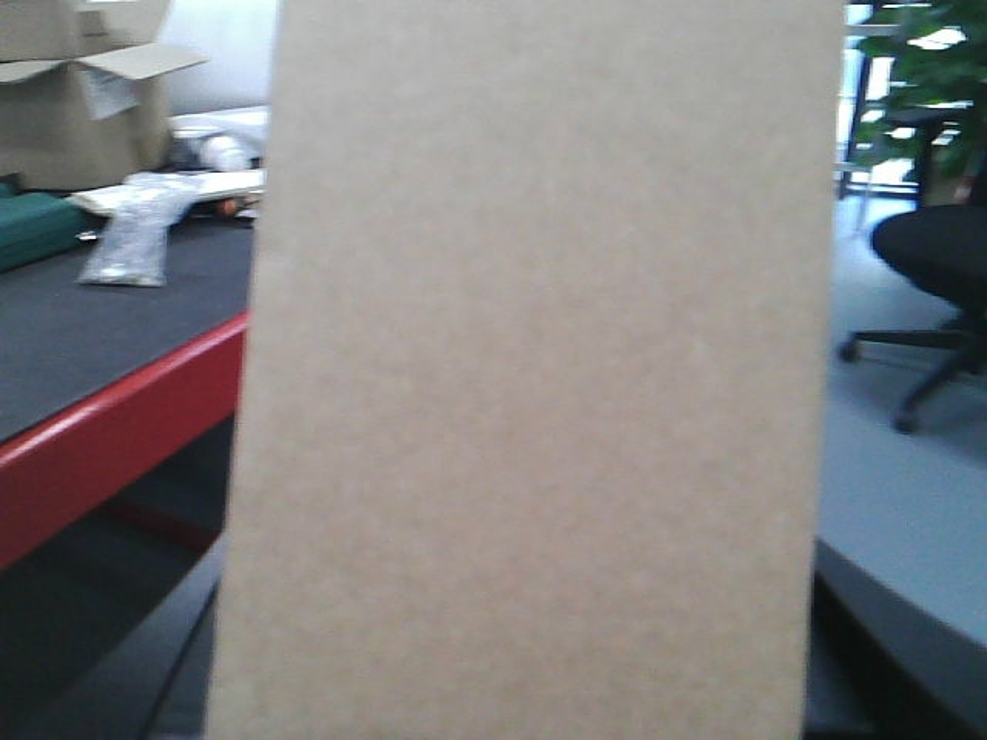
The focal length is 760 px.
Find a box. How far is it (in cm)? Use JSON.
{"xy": [525, 387], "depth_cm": 7.1}
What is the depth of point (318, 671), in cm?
7.0
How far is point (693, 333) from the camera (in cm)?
7.1
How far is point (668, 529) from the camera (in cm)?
7.0
